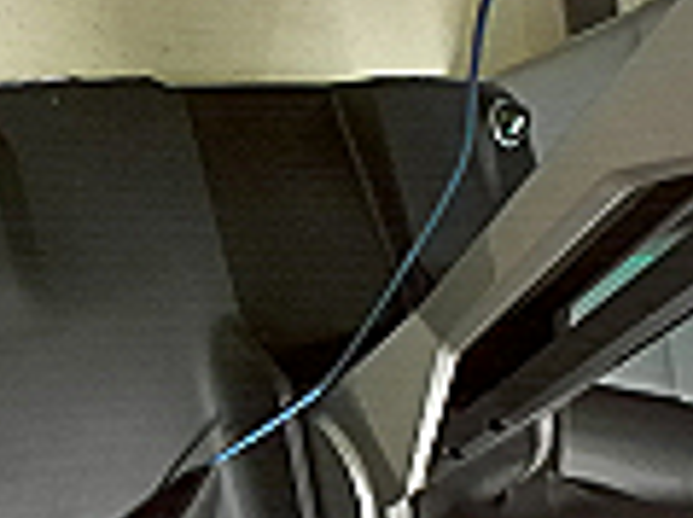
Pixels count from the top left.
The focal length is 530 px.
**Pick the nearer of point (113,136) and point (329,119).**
point (113,136)

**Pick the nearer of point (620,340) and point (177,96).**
point (620,340)

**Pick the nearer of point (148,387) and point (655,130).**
point (655,130)

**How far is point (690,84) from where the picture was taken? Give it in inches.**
7.7

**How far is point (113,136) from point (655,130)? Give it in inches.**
12.3

